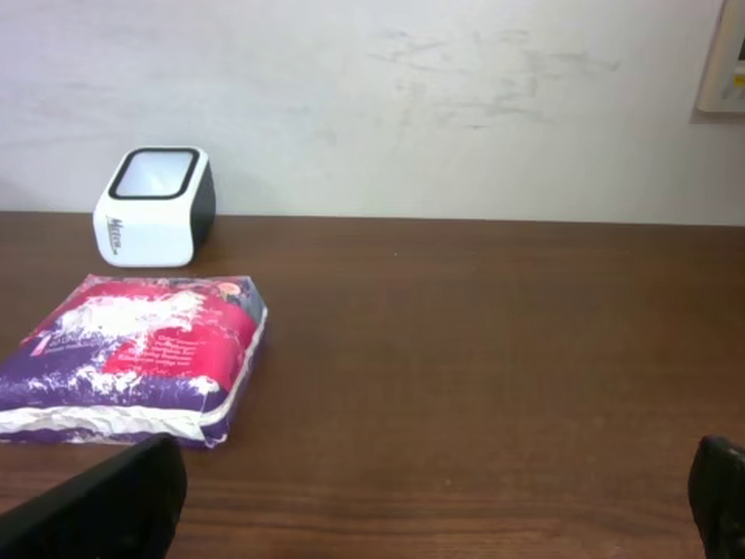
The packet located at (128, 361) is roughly 13.6 centimetres across.
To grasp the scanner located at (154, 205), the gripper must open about 11.2 centimetres.
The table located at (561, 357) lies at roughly 39.2 centimetres from the camera.
